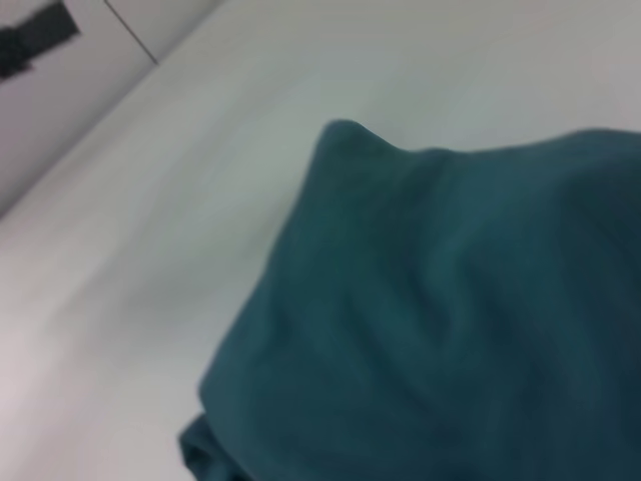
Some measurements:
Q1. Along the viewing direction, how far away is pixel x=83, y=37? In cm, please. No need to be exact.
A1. ~80 centimetres

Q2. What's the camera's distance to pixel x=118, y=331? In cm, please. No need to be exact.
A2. ~48 centimetres

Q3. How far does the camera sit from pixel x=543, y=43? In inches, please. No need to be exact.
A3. ~17 inches

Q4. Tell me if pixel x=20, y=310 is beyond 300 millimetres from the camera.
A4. yes

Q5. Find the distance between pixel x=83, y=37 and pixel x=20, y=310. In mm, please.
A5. ~396 millimetres

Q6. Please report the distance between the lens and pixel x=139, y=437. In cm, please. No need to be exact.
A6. ~38 centimetres

